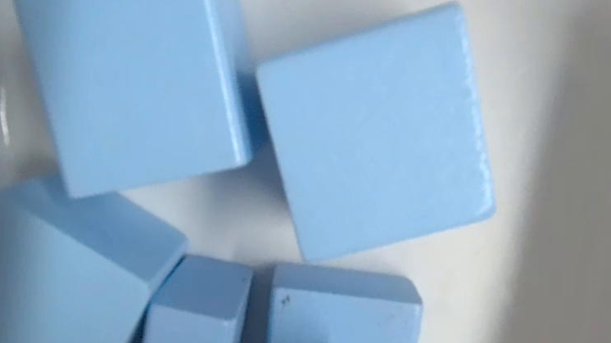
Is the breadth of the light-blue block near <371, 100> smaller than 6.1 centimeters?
Yep.
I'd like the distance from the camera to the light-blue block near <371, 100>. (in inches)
3
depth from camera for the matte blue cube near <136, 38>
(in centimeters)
8
